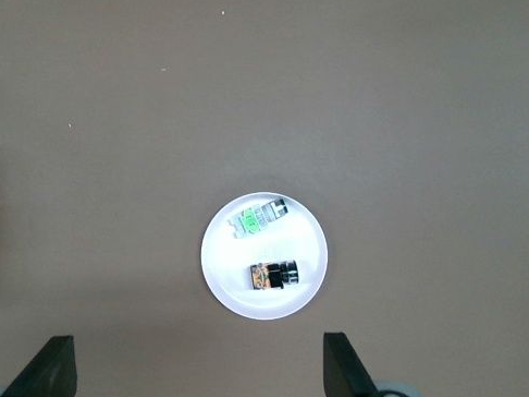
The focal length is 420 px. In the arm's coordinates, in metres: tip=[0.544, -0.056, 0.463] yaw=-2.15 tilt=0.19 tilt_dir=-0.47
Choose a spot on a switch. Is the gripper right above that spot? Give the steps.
Switch: pixel (273, 275)
Where the gripper would land: (223, 251)
Error right in the image ≈ 0.072 m
Error up in the image ≈ -0.033 m
Image right, in the arm's axes = (cos(yaw), sin(yaw)) = (cos(-2.15), sin(-2.15)) = (-0.547, -0.837)
Image up, in the arm's axes = (-sin(yaw), cos(yaw)) = (0.837, -0.547)
Move = error right × image right + error up × image up = 0.072 × (-0.547, -0.837) + (-0.033) × (0.837, -0.547) = (-0.067, -0.042) m
New position = tip + move = (0.544, -0.056) + (-0.067, -0.042) = (0.477, -0.098) m
Distance to move = √((-0.067)² + (-0.042)²) = 0.079 m
Lined up (within 0.02 m)? 0.079 ≥ 0.02, so no
